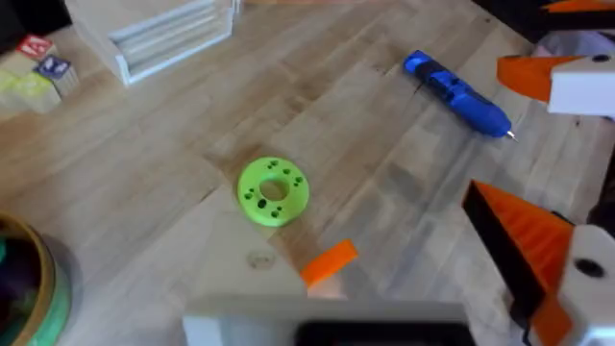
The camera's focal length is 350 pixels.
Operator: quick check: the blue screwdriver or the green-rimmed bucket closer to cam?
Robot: green-rimmed bucket
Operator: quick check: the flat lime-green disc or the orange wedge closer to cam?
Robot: orange wedge
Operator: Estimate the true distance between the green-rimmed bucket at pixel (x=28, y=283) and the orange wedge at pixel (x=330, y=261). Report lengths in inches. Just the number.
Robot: 11
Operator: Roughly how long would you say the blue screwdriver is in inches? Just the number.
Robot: 9
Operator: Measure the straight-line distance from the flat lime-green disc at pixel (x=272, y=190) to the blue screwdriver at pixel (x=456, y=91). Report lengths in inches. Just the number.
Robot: 14
